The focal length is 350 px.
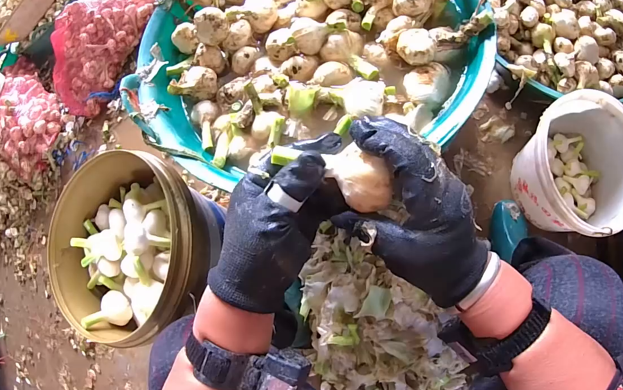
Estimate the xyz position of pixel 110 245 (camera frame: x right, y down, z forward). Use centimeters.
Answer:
(-33.3, 8.3, 50.3)

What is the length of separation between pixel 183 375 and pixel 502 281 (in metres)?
0.265

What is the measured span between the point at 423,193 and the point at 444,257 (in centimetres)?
4.5

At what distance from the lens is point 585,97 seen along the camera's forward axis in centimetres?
46.7

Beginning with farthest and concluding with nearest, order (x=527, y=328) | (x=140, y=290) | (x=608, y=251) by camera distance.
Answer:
(x=608, y=251), (x=140, y=290), (x=527, y=328)

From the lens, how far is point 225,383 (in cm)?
24.0

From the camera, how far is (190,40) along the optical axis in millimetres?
524

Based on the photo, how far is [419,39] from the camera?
1.325ft

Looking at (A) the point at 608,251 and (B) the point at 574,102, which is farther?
(A) the point at 608,251

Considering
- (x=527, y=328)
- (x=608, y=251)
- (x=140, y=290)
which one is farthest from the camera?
(x=608, y=251)

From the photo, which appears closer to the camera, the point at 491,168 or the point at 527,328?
the point at 527,328

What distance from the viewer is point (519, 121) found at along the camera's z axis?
0.720 meters

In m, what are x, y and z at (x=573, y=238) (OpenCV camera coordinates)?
(0.613, 0.101, 0.641)

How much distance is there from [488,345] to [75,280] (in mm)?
642

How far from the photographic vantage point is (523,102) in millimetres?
714

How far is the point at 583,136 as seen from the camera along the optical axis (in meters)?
0.587

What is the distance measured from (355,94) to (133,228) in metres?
0.381

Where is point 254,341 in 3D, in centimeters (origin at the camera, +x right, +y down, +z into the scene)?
(-4.6, 11.7, 25.8)

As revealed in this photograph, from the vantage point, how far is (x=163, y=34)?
1.714 ft

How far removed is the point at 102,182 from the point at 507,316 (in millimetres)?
619

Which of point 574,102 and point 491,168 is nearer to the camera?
point 574,102

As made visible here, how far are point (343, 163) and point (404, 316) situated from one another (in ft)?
1.209

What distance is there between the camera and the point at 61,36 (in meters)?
0.837
